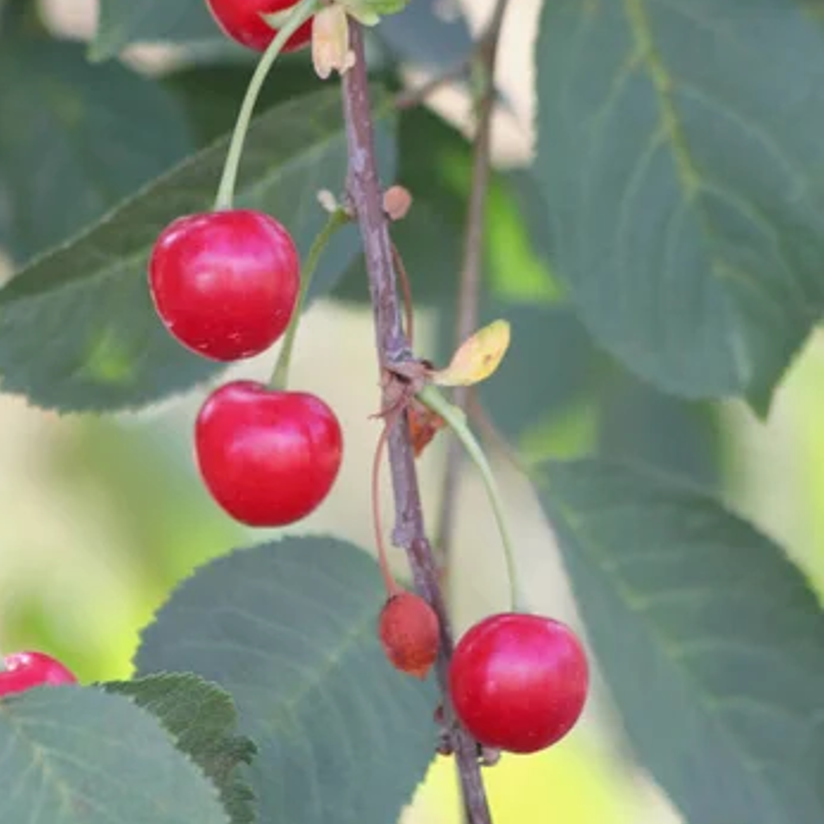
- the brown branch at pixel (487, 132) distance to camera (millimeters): 563
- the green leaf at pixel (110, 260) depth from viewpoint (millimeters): 500
